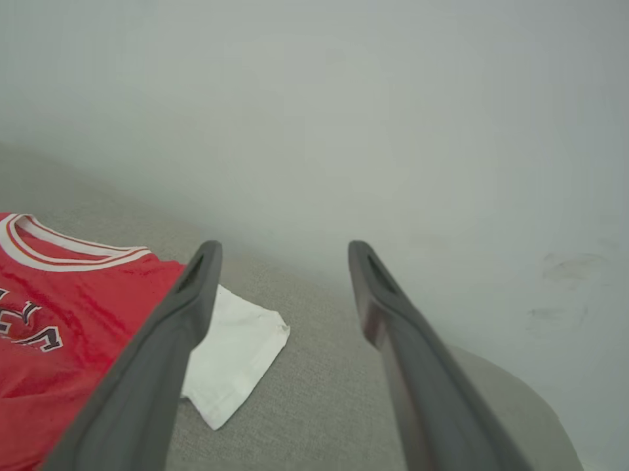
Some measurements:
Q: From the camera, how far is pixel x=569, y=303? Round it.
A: about 53 centimetres
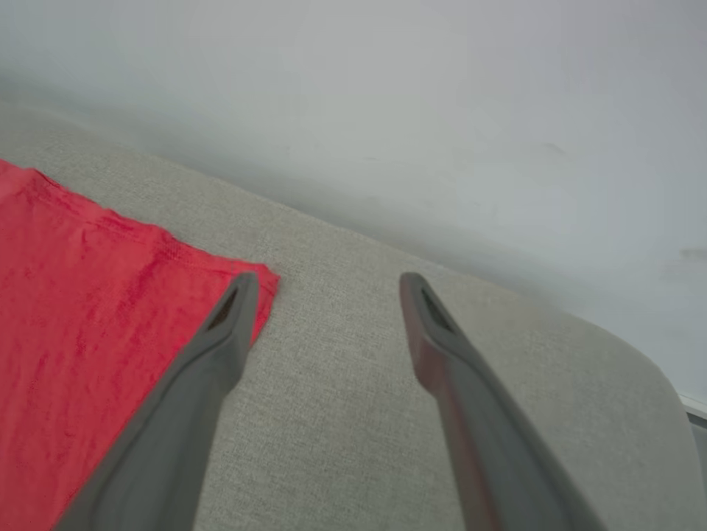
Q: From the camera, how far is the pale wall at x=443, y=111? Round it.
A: about 35 centimetres
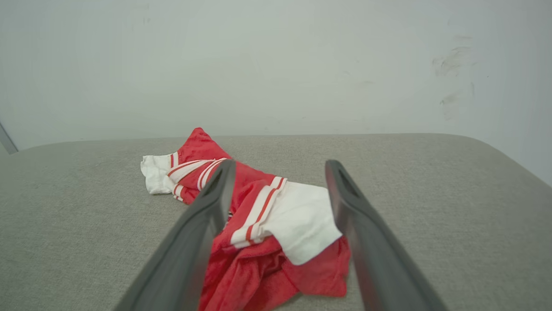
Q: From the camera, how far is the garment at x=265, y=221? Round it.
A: about 19 centimetres
